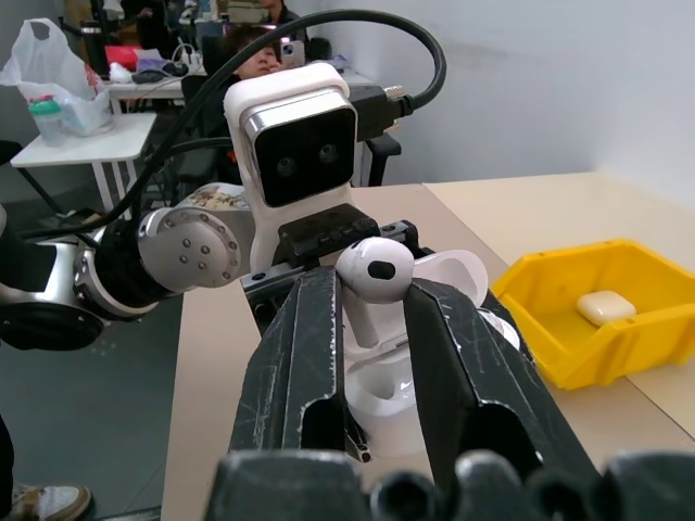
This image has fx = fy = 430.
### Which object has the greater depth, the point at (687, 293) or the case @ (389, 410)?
The point at (687, 293)

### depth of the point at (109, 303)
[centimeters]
29.1 cm

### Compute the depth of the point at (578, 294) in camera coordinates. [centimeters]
44.4 cm

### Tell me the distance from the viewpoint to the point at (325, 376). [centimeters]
6.1 cm

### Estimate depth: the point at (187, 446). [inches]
12.0 in

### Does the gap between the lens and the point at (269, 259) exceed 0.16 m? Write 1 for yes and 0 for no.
1

